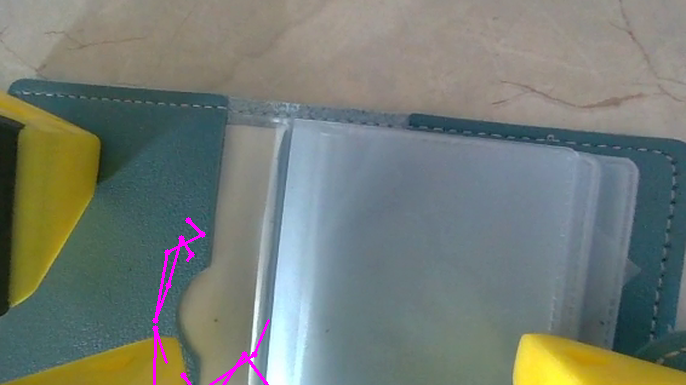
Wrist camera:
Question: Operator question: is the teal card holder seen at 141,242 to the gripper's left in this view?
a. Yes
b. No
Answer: a. Yes

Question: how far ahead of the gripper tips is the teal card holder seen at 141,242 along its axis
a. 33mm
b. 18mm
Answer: a. 33mm

